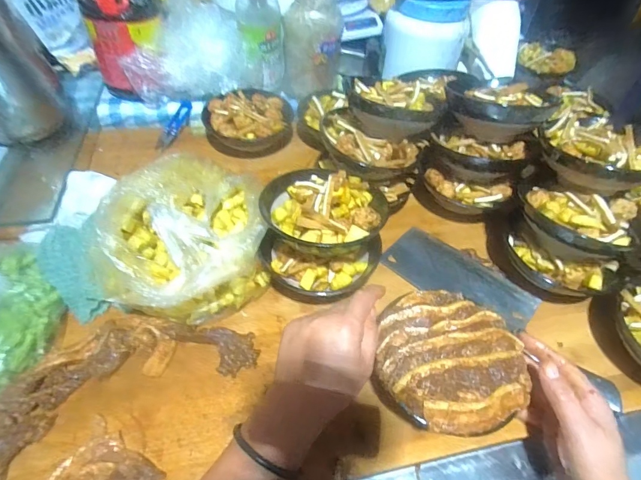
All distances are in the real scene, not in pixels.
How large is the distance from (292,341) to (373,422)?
11.6 centimetres

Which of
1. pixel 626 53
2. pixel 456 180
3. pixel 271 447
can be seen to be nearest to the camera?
pixel 271 447

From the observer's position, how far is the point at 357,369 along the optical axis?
29.3 centimetres

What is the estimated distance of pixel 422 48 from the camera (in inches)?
25.19

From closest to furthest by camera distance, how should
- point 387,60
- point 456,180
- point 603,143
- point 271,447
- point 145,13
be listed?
1. point 271,447
2. point 603,143
3. point 456,180
4. point 145,13
5. point 387,60

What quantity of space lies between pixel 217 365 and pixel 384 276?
0.20m

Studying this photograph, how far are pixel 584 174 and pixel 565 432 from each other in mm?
250

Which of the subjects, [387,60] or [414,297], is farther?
[387,60]

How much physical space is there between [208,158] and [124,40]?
0.22 metres

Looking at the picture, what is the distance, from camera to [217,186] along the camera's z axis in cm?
48.7

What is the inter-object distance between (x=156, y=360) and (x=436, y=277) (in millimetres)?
312

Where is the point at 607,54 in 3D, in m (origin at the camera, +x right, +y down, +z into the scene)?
(1.099, -0.710, 1.472)

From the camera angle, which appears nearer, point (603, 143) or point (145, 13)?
point (603, 143)

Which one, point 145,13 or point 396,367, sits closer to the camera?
point 396,367

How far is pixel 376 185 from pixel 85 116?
0.45 meters

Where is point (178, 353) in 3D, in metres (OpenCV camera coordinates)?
(-0.138, 0.111, 0.390)

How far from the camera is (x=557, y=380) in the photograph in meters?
0.30

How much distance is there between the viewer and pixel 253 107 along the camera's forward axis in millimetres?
592

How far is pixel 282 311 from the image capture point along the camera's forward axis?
0.43 meters

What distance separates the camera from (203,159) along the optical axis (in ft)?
1.73

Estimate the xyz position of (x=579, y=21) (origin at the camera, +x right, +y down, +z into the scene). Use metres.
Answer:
(1.053, -0.890, 1.561)

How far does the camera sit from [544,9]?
1.66 meters

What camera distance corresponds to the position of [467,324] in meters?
0.34
